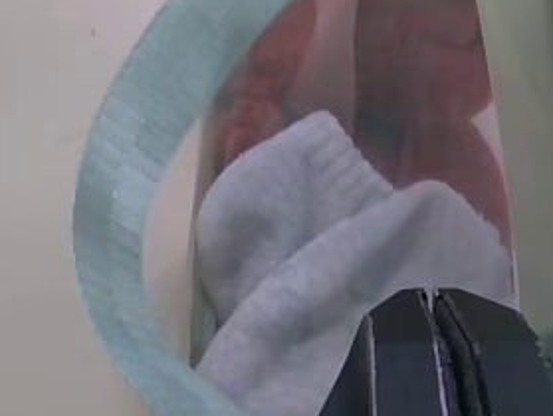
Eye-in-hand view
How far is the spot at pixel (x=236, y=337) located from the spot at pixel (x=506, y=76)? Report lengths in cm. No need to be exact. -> 9
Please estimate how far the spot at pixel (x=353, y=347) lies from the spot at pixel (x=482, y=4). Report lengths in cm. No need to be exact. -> 6
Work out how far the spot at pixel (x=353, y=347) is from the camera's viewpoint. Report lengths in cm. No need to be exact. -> 8
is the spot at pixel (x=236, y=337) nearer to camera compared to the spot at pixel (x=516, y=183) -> no
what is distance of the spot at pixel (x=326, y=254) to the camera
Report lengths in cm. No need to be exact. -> 18
